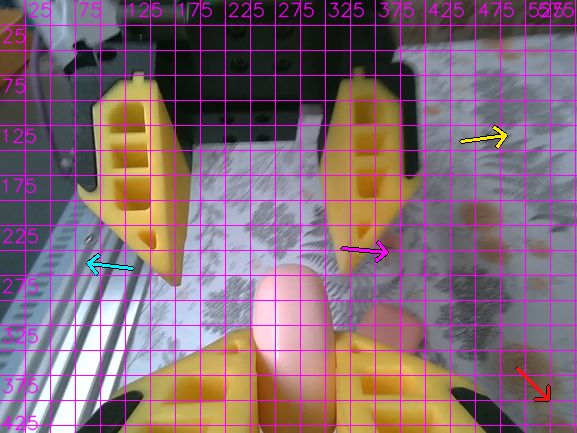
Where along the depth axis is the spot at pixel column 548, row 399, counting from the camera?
9.5 inches.
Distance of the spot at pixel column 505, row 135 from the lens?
16.3 inches.
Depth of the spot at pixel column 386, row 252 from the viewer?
12.9 inches.
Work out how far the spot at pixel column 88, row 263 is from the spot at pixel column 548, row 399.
16.0 inches.
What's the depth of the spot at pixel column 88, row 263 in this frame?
13.9 inches.
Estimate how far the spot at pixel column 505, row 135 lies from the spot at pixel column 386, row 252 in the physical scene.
8.9 inches.
